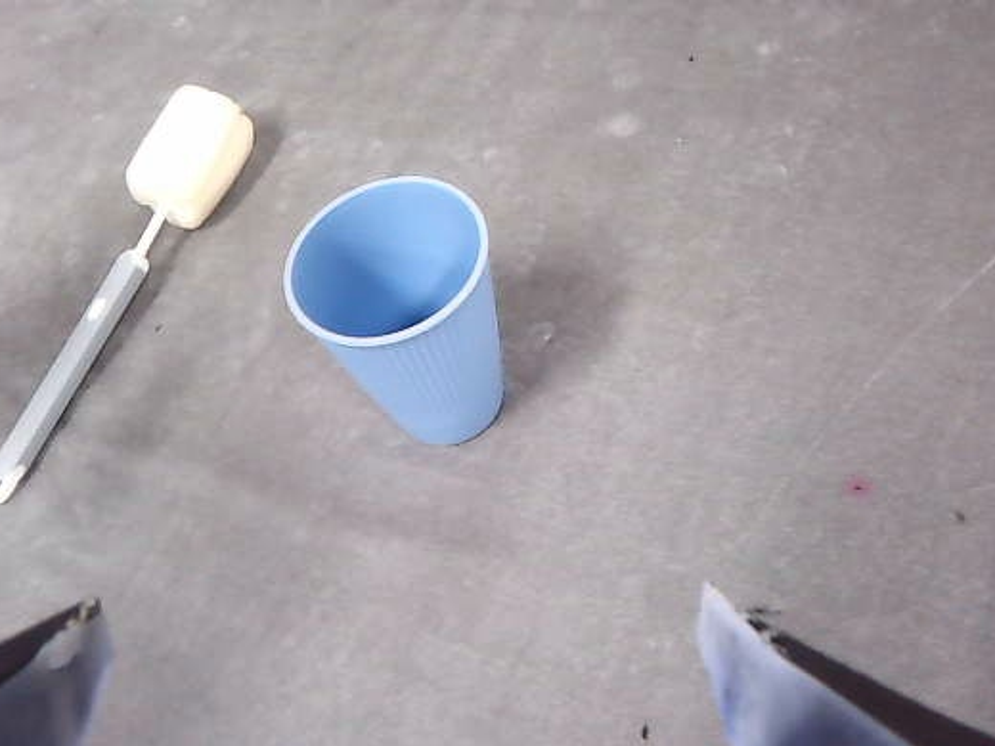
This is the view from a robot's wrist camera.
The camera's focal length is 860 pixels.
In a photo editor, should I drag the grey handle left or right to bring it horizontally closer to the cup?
Right.

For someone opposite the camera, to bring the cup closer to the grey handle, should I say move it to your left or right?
Right.

